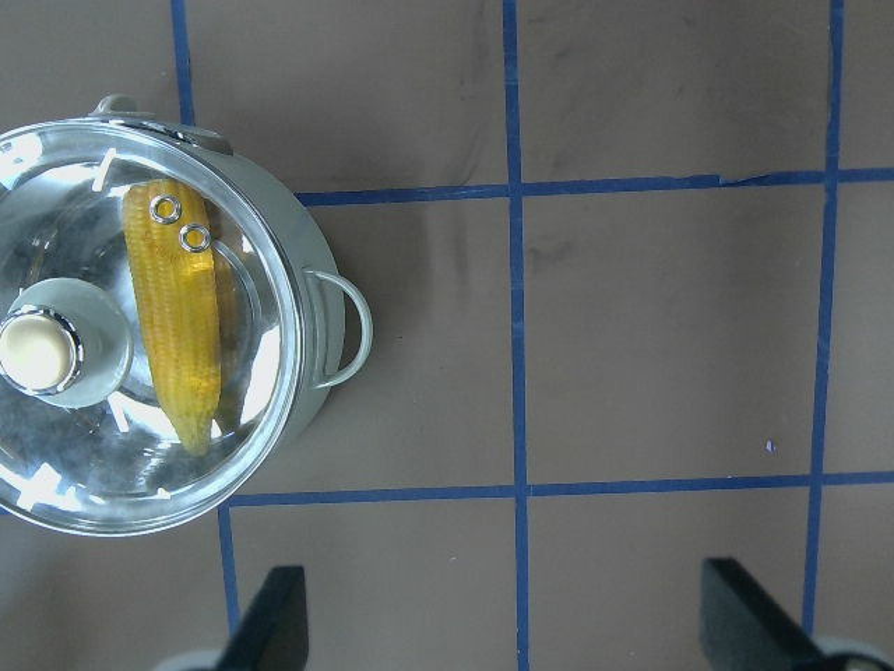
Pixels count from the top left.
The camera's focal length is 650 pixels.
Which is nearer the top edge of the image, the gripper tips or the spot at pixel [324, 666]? the gripper tips
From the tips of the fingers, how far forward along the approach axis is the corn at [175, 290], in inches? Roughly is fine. roughly 10 in
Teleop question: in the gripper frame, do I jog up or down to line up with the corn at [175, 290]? up
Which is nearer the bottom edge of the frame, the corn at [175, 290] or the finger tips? the finger tips
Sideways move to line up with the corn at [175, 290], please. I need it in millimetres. left by 187 mm
